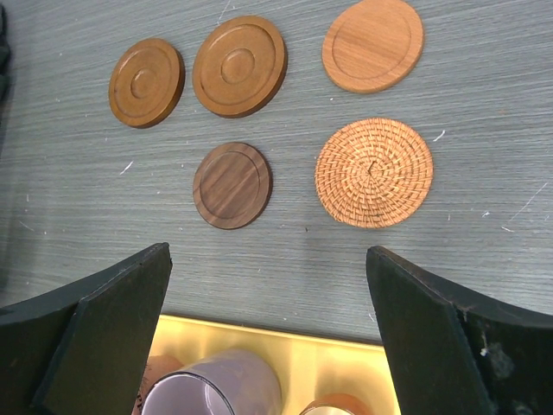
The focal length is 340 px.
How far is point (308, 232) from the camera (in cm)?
31.4
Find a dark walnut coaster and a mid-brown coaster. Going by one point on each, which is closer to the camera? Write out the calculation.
Dark walnut coaster: pixel (233, 179), depth ~ 34.5 cm
Mid-brown coaster: pixel (147, 84), depth ~ 40.5 cm
Compare the depths: 34.5 < 40.5
Closer to the camera: dark walnut coaster
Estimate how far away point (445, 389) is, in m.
0.082
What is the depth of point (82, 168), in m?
0.442
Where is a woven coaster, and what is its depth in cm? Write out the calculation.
Position in the image: (373, 170)
Opposite edges: (315, 173), (432, 173)
Apparent size = 432 - 315 = 117 px
Real size ~ 9.7 cm
Depth = focal length * real size / apparent size = 340 * 9.7 / 117 = 28.2 cm
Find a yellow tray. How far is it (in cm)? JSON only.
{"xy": [314, 367], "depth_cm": 29.3}
